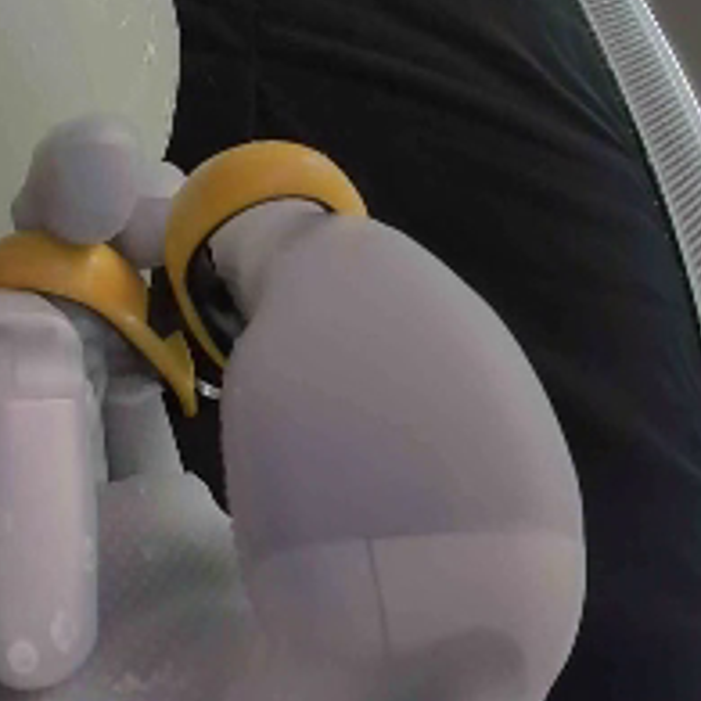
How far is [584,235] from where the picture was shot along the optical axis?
4.071 feet

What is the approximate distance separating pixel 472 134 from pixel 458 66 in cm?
18.5

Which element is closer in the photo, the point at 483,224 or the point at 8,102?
the point at 8,102

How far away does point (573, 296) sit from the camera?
115.3 cm

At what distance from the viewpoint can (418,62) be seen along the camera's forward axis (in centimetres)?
114.3

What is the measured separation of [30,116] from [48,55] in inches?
0.71

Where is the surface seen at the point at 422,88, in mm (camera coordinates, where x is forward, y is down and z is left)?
(1120, -492, -195)

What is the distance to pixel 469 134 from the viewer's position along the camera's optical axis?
114.4cm

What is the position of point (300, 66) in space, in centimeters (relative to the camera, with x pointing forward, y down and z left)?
(96.4, -48.2, 8.9)

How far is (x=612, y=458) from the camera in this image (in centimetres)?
107.8

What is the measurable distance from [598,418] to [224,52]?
1.039 metres

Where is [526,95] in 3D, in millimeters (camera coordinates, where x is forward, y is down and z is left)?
(1313, -551, -535)

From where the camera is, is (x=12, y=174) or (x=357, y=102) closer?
(x=12, y=174)

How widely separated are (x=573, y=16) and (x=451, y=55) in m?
0.839

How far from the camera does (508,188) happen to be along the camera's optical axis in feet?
3.776

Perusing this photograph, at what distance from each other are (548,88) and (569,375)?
0.735 metres

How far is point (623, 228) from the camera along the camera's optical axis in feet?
4.397

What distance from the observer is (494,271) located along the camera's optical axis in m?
1.052

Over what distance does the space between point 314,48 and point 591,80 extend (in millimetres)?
1082

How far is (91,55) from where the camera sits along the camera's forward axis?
0.134 meters

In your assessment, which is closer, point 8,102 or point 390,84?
point 8,102
